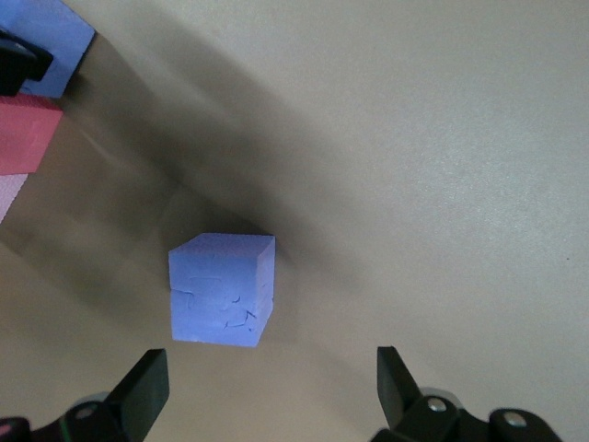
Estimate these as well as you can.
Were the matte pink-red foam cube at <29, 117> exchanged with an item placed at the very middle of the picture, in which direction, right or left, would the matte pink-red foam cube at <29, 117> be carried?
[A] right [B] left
A
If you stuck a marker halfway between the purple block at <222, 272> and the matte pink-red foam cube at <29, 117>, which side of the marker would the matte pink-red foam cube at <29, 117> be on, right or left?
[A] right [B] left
B
